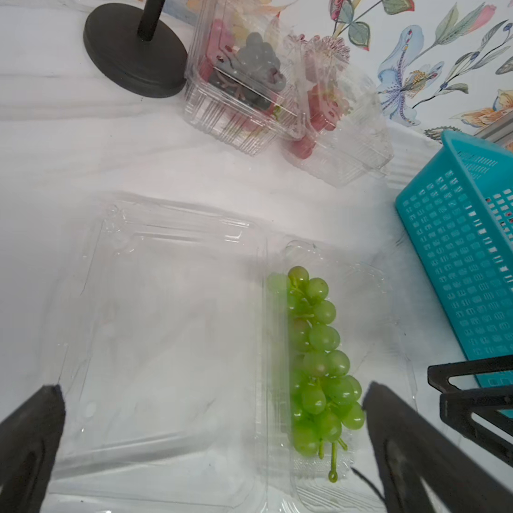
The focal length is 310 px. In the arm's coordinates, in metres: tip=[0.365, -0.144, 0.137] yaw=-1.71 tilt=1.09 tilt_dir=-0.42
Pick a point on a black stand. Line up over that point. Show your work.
Black stand: pixel (134, 48)
Going straight down, the gripper lands at: (119, 417)
Error right in the picture ≈ -0.039 m (measured in the arm's xy plane; from this camera angle, the point appears right of the landing spot)
Error up in the picture ≈ 0.299 m
Picture right, in the arm's axes = (cos(yaw), sin(yaw)) = (cos(-1.71), sin(-1.71)) = (-0.139, -0.990)
Picture up, in the arm's axes = (-sin(yaw), cos(yaw)) = (0.990, -0.139)
Move = error right × picture right + error up × picture up = -0.039 × (-0.139, -0.990) + 0.299 × (0.990, -0.139) = (0.301, -0.003) m
Goal = tip + move = (0.365, -0.144) + (0.301, -0.003) = (0.666, -0.147) m
Length of the move = √(0.301² + (-0.003)²) = 0.301 m
Lined up before moving (within 0.02 m)? 0.301 ≥ 0.02, so no
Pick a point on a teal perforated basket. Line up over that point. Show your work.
Teal perforated basket: pixel (474, 208)
Going straight down, the gripper lands at: (119, 417)
Error right in the picture ≈ 0.349 m
Error up in the picture ≈ 0.195 m
Picture right, in the arm's axes = (cos(yaw), sin(yaw)) = (cos(-1.71), sin(-1.71)) = (-0.139, -0.990)
Picture up, in the arm's axes = (-sin(yaw), cos(yaw)) = (0.990, -0.139)
Move = error right × picture right + error up × picture up = 0.349 × (-0.139, -0.990) + 0.195 × (0.990, -0.139) = (0.145, -0.373) m
Goal = tip + move = (0.365, -0.144) + (0.145, -0.373) = (0.510, -0.517) m
Length of the move = √(0.145² + (-0.373)²) = 0.400 m
Lined up before moving (within 0.02 m)? 0.400 ≥ 0.02, so no
